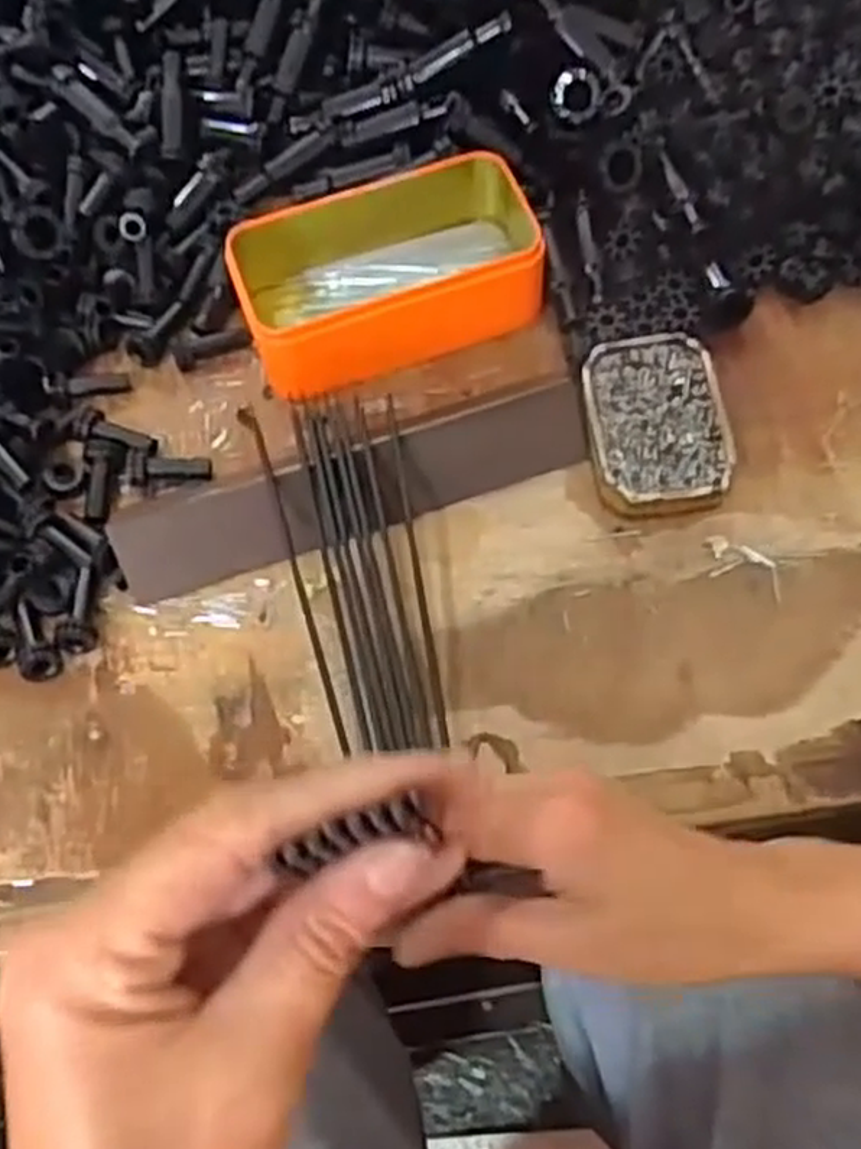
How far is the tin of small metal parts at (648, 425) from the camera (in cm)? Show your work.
Edge pixels: (644, 337), (672, 513)
Real size ≈ 8.2 cm
Size in the image = √((672 - 644)² + (513 - 337)²) = 178 px
Focal length ≈ 1040 px
Distance from the camera = focal length · real size / size in the image = 1040 · 8.2 / 178 = 47.9 cm
